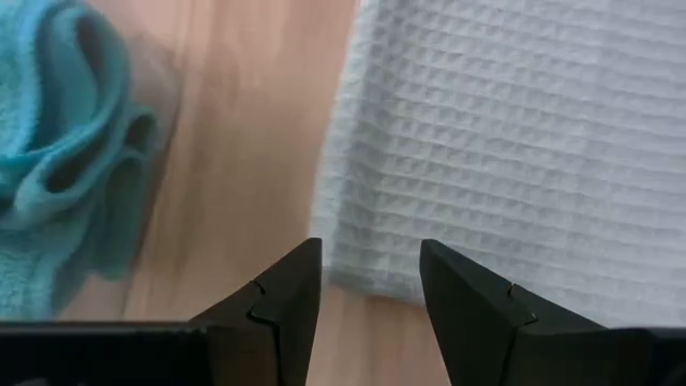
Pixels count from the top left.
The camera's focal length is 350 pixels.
Less than 0.3 m between the lens and the surface at (163, 292)? Return a boolean.
True
Less than 0.06 m between the lens and the surface at (241, 135)? Return a boolean.
False
Less than 0.04 m between the lens and the surface at (70, 137)? Return a boolean.
False
Less than 0.069 m between the lens and the surface at (312, 92)? Return a boolean.
False
Less than 0.2 m between the lens and the surface at (564, 50)? Return a boolean.
True
